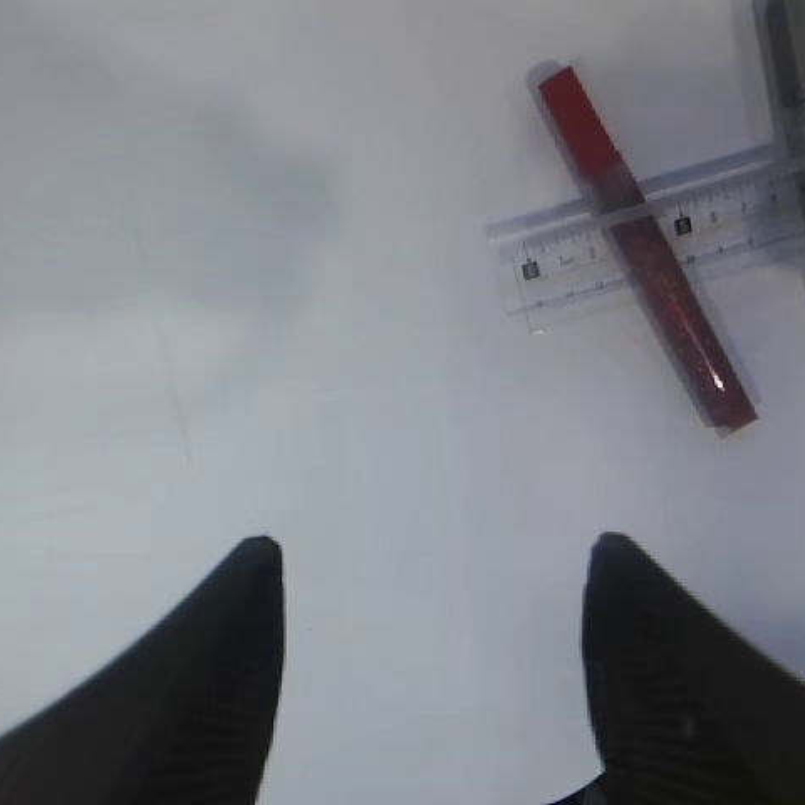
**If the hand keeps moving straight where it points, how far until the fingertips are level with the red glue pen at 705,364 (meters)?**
0.147 meters ahead.

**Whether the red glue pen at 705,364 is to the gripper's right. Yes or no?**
yes

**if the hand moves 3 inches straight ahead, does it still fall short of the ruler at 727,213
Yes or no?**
yes

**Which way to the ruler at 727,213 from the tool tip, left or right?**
Pretty sure it's right.

